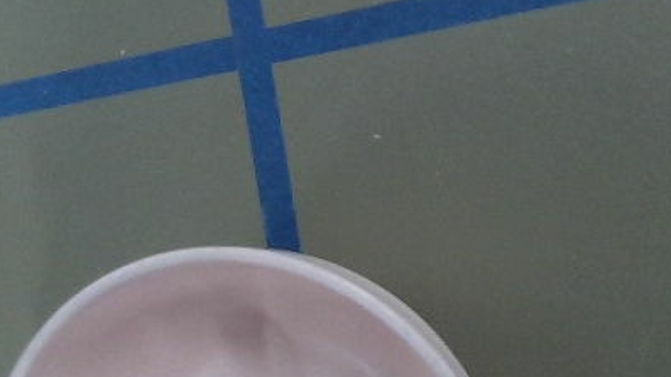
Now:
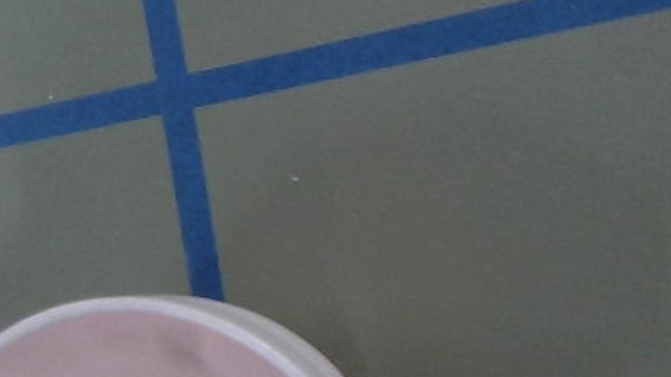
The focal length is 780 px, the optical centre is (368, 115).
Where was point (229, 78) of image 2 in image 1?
[308, 33]
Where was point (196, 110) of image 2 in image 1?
[274, 66]
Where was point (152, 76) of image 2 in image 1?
[229, 31]
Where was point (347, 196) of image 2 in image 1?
[431, 155]
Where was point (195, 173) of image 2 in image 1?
[272, 130]
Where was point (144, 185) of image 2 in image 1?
[219, 142]
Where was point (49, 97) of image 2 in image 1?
[121, 53]
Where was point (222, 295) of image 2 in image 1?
[299, 255]
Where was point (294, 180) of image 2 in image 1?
[376, 137]
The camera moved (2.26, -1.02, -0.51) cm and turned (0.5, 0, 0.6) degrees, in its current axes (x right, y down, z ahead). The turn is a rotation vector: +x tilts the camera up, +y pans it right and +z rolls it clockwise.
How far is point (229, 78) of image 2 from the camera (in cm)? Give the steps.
In image 1: (308, 33)
Lens distortion: small
With the camera's turn undone = (308, 33) rotated by (-0.5, 0, -0.6) degrees = (307, 41)
Parallax in x = 307 - 229 = 78 px
Pixels from centre = 307 - 368 = -61 px
Depth = (focal length * move right - pixels from centre * move ahead) / parallax = (780 * 2.26 - (-61) * (-0.51)) / 78 = (1762.8 - 31.11) / 78 = 1731.69 / 78 = 22.2 cm
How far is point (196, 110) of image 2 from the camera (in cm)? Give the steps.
In image 1: (274, 66)
Lens distortion: small
With the camera's turn undone = (274, 66) rotated by (-0.5, 0, -0.6) degrees = (274, 74)
Parallax in x = 274 - 196 = 78 px
Pixels from centre = 274 - 368 = -94 px
Depth = (focal length * move right - pixels from centre * move ahead) / parallax = (780 * 2.26 - (-94) * (-0.51)) / 78 = (1762.8 - 47.94) / 78 = 1714.86 / 78 = 22.0 cm
